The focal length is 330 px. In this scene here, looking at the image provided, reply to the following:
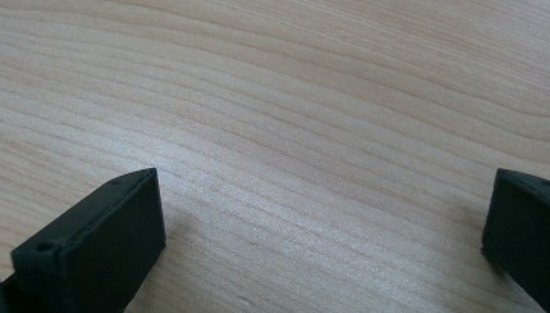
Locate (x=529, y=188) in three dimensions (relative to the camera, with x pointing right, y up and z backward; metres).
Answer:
(0.054, -0.007, -0.067)

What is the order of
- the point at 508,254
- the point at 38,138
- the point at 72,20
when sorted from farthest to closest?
the point at 72,20 > the point at 38,138 > the point at 508,254

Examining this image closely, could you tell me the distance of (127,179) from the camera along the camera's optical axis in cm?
7.8

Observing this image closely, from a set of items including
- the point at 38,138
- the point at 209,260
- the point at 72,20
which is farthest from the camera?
the point at 72,20

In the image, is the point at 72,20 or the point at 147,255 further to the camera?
the point at 72,20

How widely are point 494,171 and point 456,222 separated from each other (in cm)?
2.3

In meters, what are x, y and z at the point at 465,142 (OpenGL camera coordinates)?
(0.064, 0.005, -0.107)

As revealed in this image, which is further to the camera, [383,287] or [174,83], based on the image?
[174,83]

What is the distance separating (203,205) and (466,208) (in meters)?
0.08

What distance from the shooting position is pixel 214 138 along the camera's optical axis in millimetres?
114

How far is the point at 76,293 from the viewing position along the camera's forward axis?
5.6 centimetres

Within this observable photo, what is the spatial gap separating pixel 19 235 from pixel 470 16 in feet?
0.59

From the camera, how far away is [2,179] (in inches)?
4.36

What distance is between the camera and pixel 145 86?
0.12 metres

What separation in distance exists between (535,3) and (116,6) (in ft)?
0.59

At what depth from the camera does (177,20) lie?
140 mm

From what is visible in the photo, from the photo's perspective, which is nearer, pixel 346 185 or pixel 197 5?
pixel 346 185

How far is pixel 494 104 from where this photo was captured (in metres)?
0.11

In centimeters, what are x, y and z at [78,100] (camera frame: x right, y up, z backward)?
(-7.1, 2.0, -12.4)

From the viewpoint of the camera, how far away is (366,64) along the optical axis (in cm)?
12.5

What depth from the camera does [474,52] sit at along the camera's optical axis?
0.12m

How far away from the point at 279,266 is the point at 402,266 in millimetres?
35

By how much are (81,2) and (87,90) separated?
0.166ft
